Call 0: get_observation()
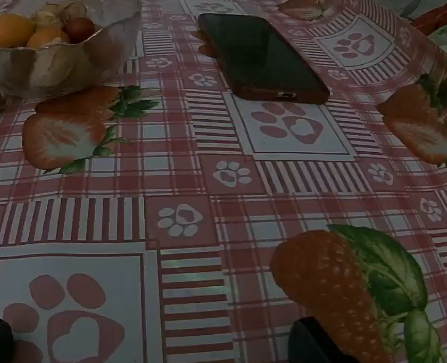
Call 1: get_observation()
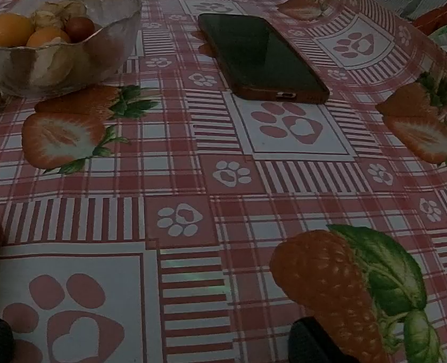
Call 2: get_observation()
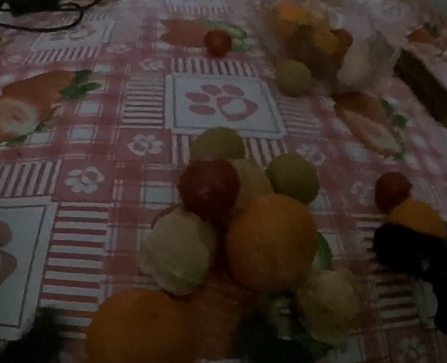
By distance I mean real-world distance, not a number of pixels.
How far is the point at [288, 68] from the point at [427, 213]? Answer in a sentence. A straight line from the point at [288, 68] to the point at [427, 213] would be 13.7 centimetres long.
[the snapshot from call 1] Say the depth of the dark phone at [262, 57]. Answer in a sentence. The estimated depth of the dark phone at [262, 57] from the camera is 25.0 centimetres.
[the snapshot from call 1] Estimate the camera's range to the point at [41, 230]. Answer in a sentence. The range from the camera to the point at [41, 230] is 12.3 centimetres.
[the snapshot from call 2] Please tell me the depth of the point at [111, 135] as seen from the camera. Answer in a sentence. The camera depth at the point at [111, 135] is 17.7 centimetres.
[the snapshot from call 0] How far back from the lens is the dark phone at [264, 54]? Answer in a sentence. Seen from the camera, the dark phone at [264, 54] lies at a depth of 25.4 centimetres.
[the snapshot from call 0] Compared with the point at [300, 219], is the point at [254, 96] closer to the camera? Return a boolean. false
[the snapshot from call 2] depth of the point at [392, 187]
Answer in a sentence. From where the picture was taken, the point at [392, 187] is about 16.5 centimetres away.
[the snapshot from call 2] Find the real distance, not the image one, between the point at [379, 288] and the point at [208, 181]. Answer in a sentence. The direct distance between the point at [379, 288] and the point at [208, 181] works out to 9.9 centimetres.
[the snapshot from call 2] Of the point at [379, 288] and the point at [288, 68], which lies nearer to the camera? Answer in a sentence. Weighing the point at [379, 288] against the point at [288, 68] for camera distance, the nearer is the point at [379, 288].
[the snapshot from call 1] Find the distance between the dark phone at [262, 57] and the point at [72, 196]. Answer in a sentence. In the real scene, the dark phone at [262, 57] and the point at [72, 196] are separated by 18.5 centimetres, point to point.
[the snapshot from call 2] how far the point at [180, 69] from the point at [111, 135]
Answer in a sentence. The vector from the point at [180, 69] to the point at [111, 135] has a length of 9.0 centimetres.
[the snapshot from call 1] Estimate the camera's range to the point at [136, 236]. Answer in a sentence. The point at [136, 236] sits 13.0 centimetres from the camera.
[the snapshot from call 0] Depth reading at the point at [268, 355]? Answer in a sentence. Judging by eye, the point at [268, 355] is 10.6 centimetres from the camera.
